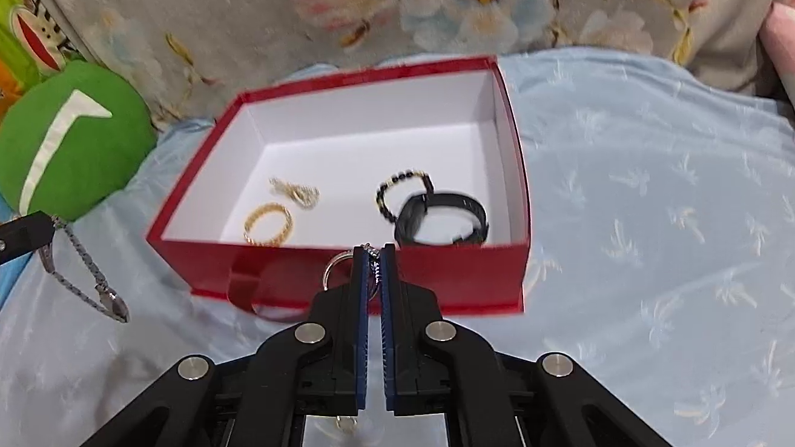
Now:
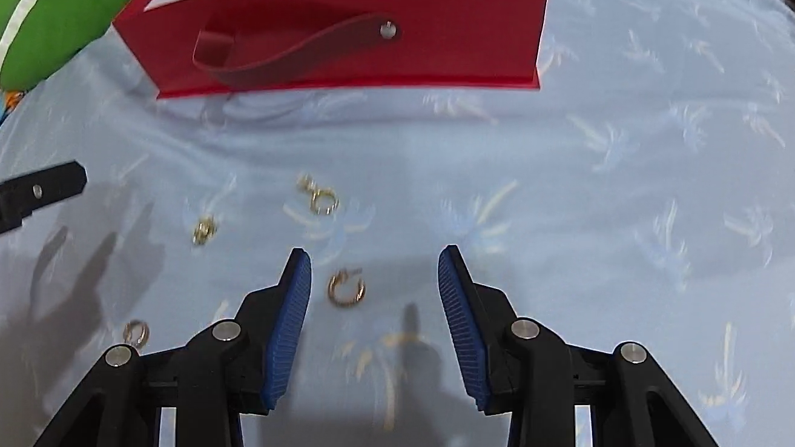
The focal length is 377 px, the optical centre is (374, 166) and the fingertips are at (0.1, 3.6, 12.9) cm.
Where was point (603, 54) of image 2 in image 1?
[586, 257]
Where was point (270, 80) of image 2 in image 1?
[294, 303]
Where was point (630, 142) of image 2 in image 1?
[597, 355]
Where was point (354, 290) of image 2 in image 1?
out of view
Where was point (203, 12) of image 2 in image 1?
[232, 255]
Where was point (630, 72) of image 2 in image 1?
[610, 274]
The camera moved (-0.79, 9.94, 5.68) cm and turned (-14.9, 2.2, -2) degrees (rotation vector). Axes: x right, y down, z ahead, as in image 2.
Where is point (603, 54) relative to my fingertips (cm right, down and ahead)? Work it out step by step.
Match in image 1: (586, 257)
Lens distortion: too large to triangulate
Estimated depth ≈ 25.0 cm
Right of the camera ≈ 18.2 cm
Down from the camera ≈ -8.9 cm
Offset = (right, down, depth) - fingertips = (18.2, -8.9, 25.0) - (0.1, 3.6, 12.9) = (18.1, -12.5, 12.1) cm
If I closed now, would that point be between the fingertips? no
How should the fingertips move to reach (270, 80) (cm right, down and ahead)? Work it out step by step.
Match in image 1: (294, 303)
Lens distortion: too large to triangulate
Estimated depth ≈ 23.4 cm
Right of the camera ≈ -6.7 cm
Down from the camera ≈ -5.6 cm
Offset = (right, down, depth) - fingertips = (-6.7, -5.6, 23.4) - (0.1, 3.6, 12.9) = (-6.8, -9.2, 10.5) cm
If I closed now, would that point be between the fingertips? no
